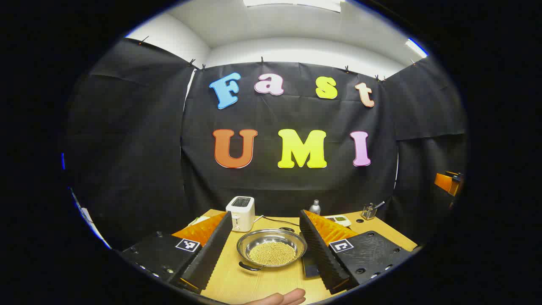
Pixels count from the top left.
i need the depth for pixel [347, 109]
89.7 cm
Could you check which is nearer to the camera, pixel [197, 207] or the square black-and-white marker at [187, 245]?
The square black-and-white marker at [187, 245]
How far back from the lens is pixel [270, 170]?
86.6 cm
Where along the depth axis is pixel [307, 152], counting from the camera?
87.5 cm
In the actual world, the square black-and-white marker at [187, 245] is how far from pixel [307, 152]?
87.8 cm
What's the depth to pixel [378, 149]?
80.4 cm
